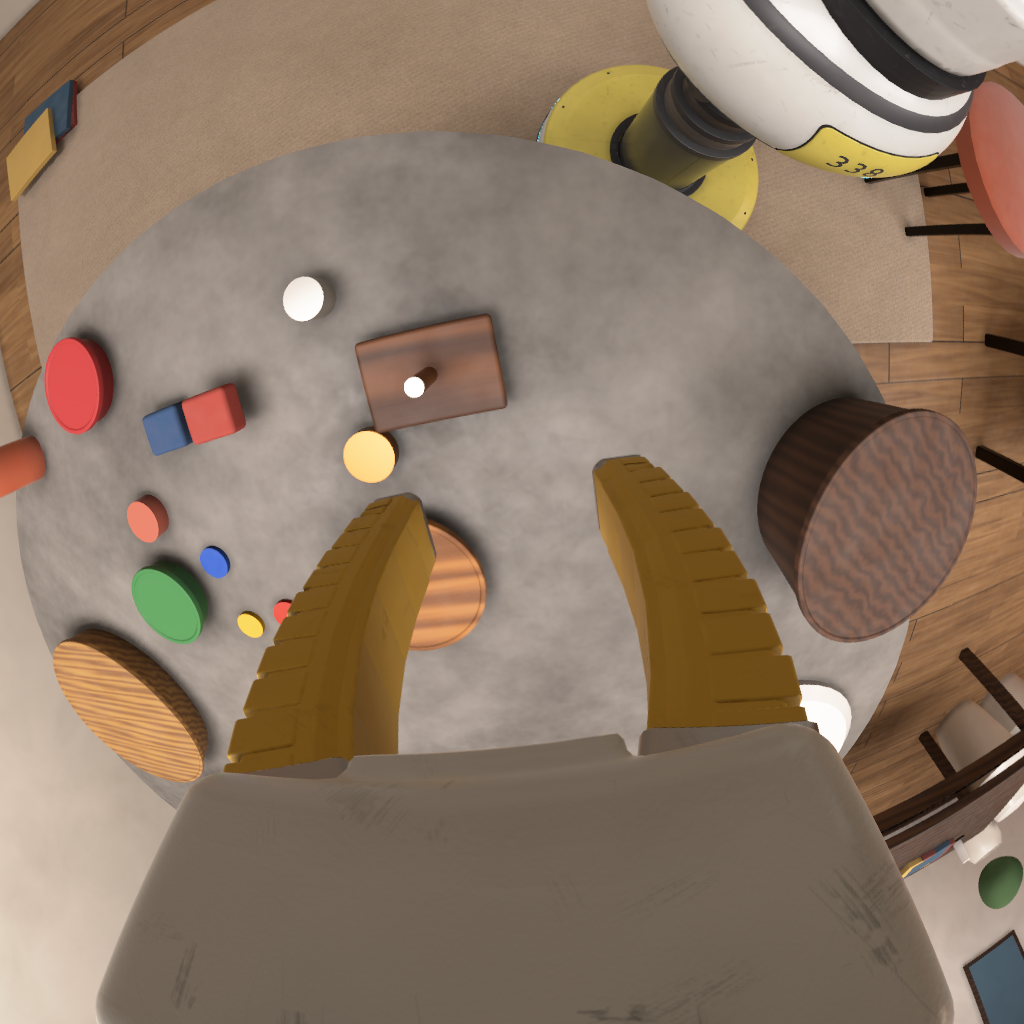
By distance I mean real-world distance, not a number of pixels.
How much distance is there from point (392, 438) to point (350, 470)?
0.177ft

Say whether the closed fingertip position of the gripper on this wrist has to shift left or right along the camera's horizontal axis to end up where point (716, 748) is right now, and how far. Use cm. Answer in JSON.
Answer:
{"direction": "right", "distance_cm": 2.2}

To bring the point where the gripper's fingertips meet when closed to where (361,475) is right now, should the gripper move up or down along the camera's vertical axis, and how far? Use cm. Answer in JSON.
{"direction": "up", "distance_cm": 3.8}

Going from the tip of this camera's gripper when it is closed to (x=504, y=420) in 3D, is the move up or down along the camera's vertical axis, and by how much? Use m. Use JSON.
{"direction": "up", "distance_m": 0.091}

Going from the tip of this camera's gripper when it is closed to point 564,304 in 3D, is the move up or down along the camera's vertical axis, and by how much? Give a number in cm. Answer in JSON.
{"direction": "up", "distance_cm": 19.5}

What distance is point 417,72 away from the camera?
80.4 cm

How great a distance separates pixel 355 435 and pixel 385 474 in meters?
0.050

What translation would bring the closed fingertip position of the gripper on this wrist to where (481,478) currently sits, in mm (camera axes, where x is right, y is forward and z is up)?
(-31, 320, 36)

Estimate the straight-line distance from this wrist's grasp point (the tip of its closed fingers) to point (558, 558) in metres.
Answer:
0.366

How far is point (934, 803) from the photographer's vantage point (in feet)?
3.508

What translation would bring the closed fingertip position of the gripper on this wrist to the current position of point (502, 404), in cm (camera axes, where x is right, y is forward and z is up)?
(-0.8, 26.1, 10.0)

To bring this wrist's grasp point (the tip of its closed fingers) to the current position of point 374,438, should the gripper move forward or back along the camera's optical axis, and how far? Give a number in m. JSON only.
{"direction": "forward", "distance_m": 0.282}

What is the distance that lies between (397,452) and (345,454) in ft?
0.174

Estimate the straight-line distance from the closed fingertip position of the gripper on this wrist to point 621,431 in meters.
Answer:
0.329

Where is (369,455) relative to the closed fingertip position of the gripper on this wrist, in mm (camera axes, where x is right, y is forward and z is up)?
(-141, 289, 58)

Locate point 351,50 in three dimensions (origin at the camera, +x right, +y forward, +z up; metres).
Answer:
(-0.408, 0.761, 1.174)

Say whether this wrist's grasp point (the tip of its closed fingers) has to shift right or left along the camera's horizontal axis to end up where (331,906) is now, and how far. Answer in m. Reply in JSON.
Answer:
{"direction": "left", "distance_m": 0.017}

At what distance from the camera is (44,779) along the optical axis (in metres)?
0.974

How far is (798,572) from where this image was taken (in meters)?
0.386

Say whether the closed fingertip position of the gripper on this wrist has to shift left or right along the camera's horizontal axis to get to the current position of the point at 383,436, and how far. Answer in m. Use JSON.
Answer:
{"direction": "left", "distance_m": 0.125}
